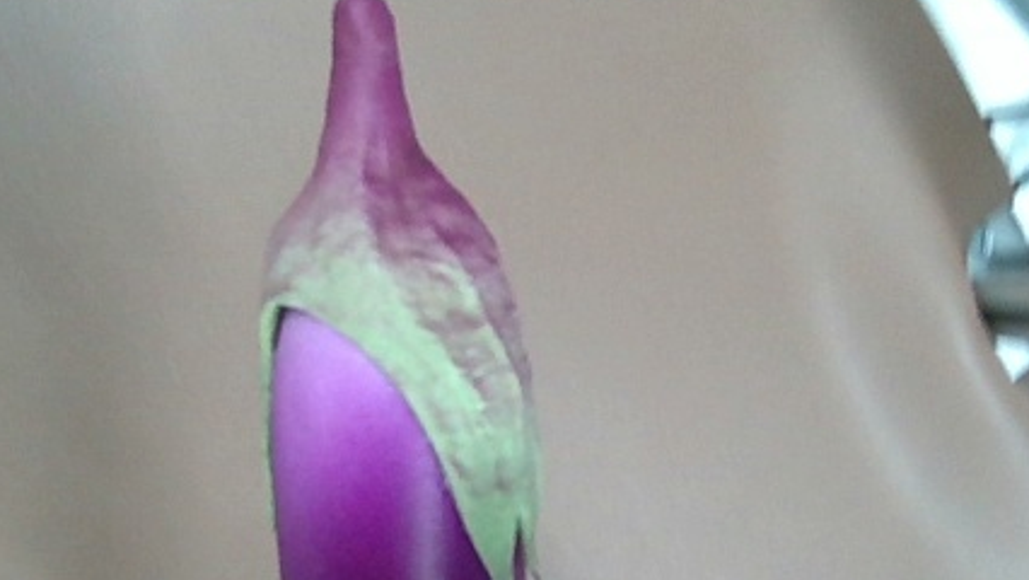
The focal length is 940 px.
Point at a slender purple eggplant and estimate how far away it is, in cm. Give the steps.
Position in the image: (394, 363)
Edges: (274, 491), (534, 474)
Apparent size = √((534 − 274)² + (491 − 474)²) = 261 px
Actual size ≈ 3.4 cm
Distance from the camera = focal length × actual size ÷ apparent size = 940 × 3.4 ÷ 261 = 12.2 cm
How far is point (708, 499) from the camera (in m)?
0.440
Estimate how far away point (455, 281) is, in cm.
11.5
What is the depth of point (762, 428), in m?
0.440
